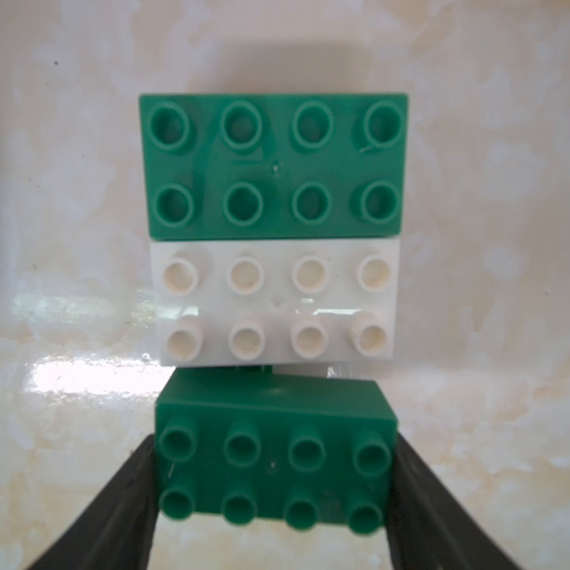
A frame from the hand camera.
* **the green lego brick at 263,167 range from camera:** 7.6 centimeters
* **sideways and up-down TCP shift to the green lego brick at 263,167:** 0.3 centimeters left, 7.5 centimeters up
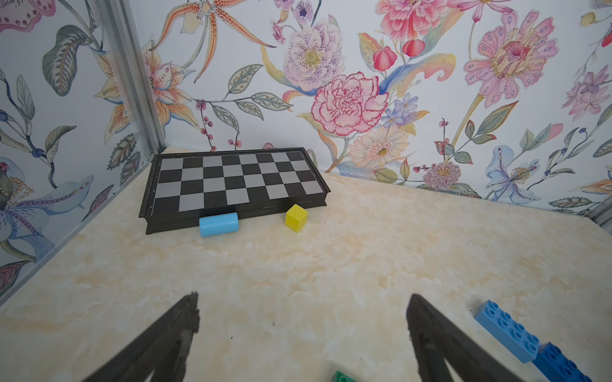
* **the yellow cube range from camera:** 36.6 centimeters
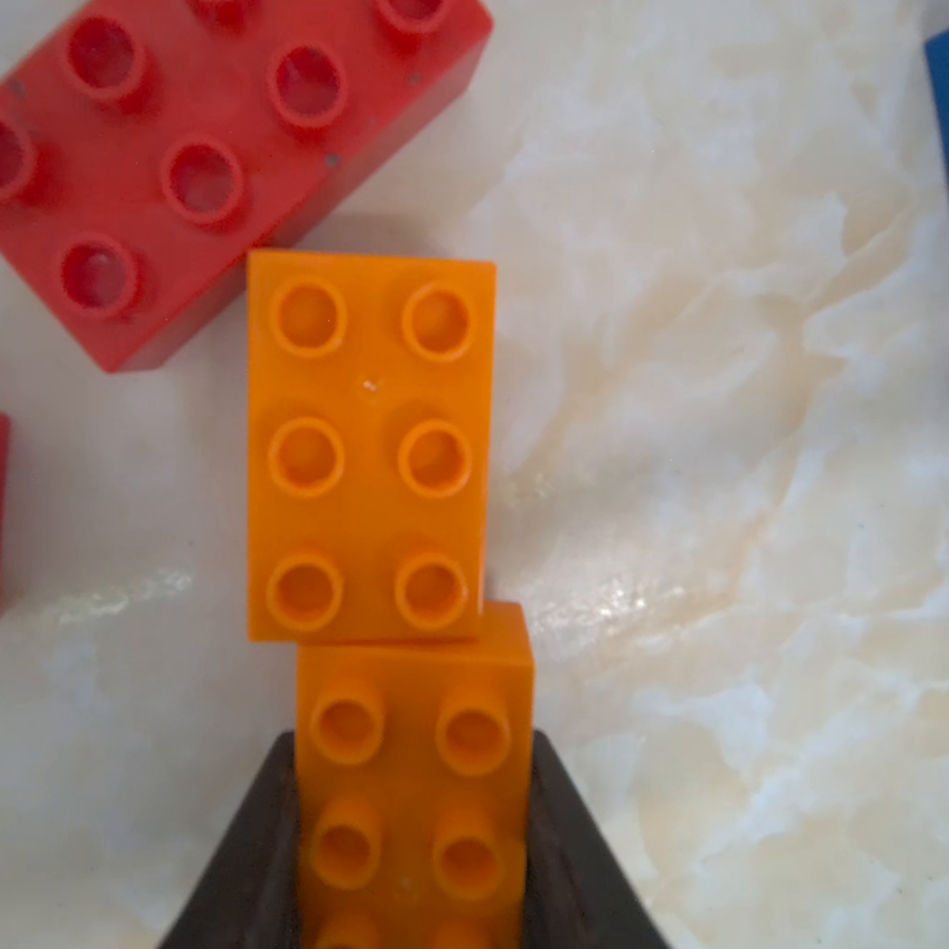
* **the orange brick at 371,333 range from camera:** 7.1 centimeters
